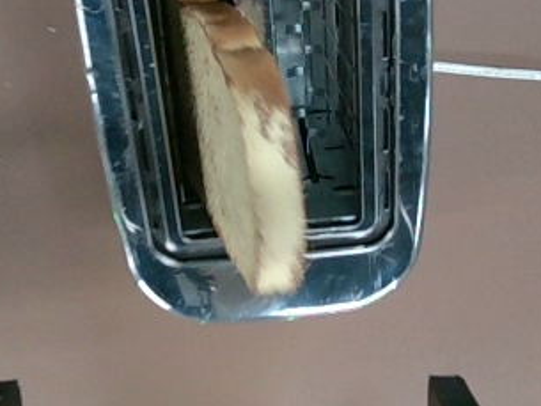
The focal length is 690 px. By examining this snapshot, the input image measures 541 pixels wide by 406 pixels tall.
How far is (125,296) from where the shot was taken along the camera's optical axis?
1.856 feet

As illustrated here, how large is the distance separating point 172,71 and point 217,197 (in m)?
0.065

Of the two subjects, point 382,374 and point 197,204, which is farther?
point 382,374

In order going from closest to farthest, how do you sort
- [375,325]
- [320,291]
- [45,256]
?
[320,291], [45,256], [375,325]

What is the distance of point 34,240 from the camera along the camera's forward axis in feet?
1.762

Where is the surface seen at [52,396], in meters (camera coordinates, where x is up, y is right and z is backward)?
(-0.167, -0.190, -0.612)

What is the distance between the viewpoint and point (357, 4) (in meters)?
0.286

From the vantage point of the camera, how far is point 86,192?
519 mm

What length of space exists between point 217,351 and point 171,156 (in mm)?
318

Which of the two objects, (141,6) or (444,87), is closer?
(141,6)

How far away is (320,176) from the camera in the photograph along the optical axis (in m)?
0.355

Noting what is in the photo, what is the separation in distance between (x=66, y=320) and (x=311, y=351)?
207 mm

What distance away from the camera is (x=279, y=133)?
0.189 metres

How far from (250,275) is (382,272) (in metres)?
0.137

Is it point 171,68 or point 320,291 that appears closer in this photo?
point 171,68

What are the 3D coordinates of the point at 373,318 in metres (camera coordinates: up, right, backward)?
(-0.096, 0.086, -0.587)

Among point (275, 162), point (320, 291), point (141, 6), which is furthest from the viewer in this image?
point (320, 291)

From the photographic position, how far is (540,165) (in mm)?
524

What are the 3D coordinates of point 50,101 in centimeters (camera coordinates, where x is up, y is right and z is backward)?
(7.2, -15.6, -48.3)

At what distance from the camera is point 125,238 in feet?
1.099

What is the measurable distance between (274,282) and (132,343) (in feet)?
1.330

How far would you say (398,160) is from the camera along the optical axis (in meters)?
0.323

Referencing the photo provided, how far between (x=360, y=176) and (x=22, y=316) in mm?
357
